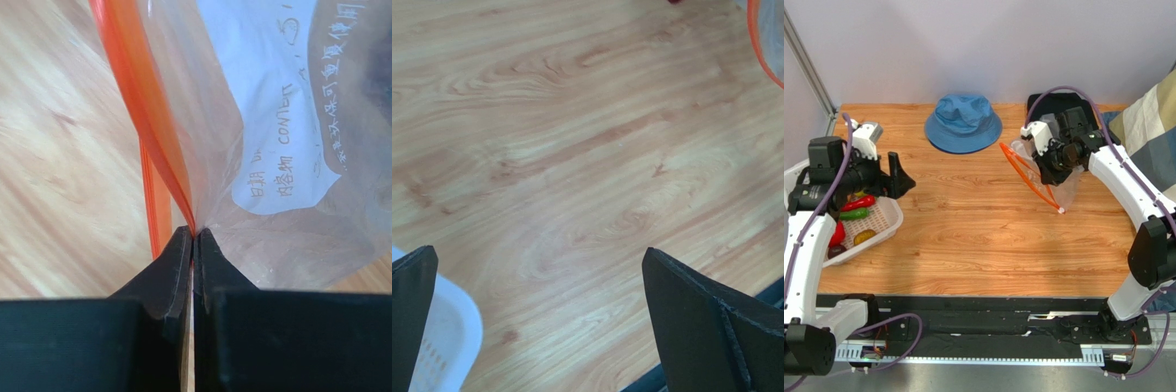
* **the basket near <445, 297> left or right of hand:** left
